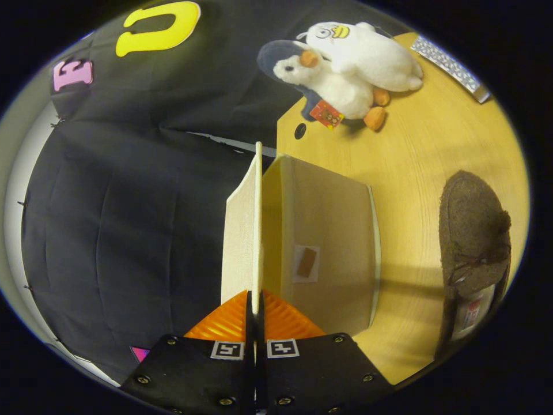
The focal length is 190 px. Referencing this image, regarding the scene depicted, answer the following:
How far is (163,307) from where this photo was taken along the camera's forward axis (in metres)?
0.621

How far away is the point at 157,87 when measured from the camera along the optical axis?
1.556ft

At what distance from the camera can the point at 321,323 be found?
178 mm

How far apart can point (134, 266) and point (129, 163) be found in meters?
0.549

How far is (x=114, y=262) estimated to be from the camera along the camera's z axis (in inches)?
21.84

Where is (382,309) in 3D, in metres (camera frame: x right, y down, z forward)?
(0.181, 0.187, 0.231)

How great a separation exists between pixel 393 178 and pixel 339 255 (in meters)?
0.183

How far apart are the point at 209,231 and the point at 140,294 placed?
0.481 meters

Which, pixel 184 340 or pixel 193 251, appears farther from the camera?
pixel 193 251

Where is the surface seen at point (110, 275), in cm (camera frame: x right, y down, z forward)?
(-70.6, 33.2, 52.4)

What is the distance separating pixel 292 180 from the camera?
208 mm

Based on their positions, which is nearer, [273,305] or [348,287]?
[273,305]

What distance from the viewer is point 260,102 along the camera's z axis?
2.022ft

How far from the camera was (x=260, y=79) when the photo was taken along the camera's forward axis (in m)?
0.493

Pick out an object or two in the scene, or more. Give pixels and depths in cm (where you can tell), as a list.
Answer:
- fuzzy brown moccasin-style shoe [474, 230]
- wood-grain counter [434, 150]
- box [330, 242]: 21.5 cm

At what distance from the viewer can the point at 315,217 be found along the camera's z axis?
0.695 ft

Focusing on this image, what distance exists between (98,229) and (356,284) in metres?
0.933

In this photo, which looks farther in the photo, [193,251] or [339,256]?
[193,251]
